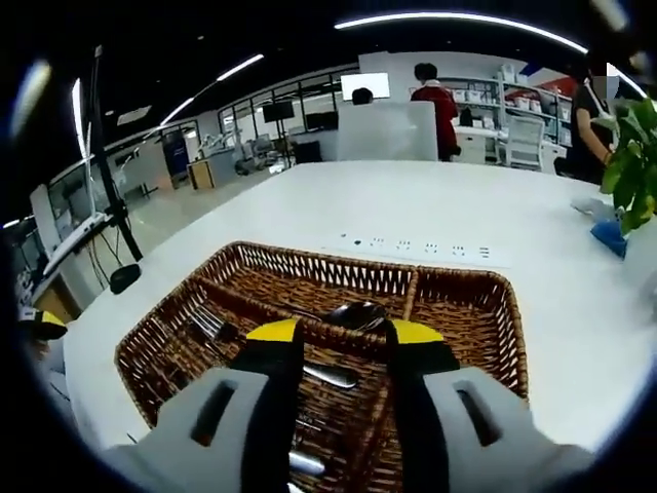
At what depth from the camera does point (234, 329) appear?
0.681ft

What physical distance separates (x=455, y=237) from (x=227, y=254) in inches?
14.05

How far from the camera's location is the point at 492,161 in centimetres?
205.4

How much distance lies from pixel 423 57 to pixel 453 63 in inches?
25.64

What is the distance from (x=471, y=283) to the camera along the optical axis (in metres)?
0.18

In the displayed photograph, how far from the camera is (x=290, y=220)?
0.46 metres

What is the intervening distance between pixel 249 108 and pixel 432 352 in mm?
6106

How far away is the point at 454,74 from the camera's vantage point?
10.037ft

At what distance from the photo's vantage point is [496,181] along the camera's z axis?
1.766 ft

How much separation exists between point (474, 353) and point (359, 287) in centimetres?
14.5

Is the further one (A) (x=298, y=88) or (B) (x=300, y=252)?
(A) (x=298, y=88)

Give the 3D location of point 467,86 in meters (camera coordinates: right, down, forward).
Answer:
(2.501, -2.827, 3.040)

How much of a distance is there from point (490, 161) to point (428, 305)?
2.66 m

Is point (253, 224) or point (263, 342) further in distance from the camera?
point (253, 224)

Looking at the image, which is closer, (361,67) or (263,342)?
(263,342)

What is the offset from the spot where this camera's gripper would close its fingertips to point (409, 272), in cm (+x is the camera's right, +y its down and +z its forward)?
(5.7, -1.4, 7.8)

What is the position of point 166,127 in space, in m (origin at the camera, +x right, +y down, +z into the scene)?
(-4.647, -2.756, 3.963)

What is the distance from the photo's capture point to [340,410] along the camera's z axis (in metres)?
0.13

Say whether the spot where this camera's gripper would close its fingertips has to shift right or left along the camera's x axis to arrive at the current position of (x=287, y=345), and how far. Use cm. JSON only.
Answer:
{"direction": "left", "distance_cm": 3.4}

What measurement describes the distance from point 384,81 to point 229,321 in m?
2.93

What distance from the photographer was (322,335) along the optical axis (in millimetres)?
169

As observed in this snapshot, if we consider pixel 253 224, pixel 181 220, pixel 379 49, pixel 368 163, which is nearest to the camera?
pixel 253 224

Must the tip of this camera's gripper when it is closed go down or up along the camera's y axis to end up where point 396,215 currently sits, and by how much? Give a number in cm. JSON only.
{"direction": "up", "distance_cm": 8.6}

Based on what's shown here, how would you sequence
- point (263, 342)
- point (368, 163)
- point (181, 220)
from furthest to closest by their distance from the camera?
1. point (181, 220)
2. point (368, 163)
3. point (263, 342)

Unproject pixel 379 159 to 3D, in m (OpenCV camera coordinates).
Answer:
(0.171, -0.311, 0.910)

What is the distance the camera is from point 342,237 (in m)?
0.37

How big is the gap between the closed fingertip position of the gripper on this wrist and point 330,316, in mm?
93
